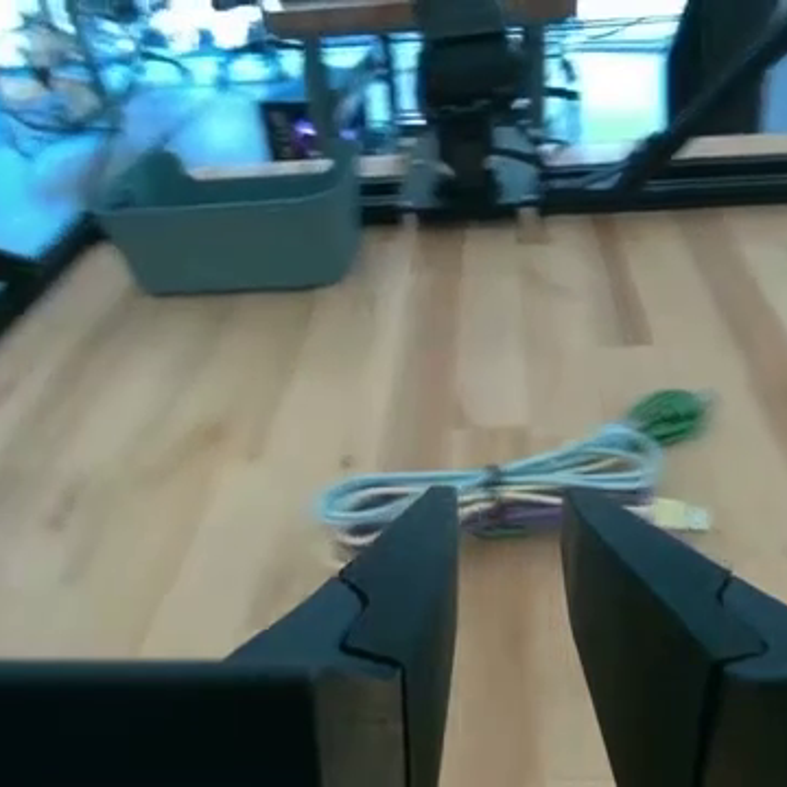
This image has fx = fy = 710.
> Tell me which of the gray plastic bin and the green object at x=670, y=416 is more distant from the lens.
The gray plastic bin.
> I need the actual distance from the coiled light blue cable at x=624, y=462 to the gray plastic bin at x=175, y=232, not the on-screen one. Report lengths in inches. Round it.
16 inches.
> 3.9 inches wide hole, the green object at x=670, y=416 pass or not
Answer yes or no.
Yes.
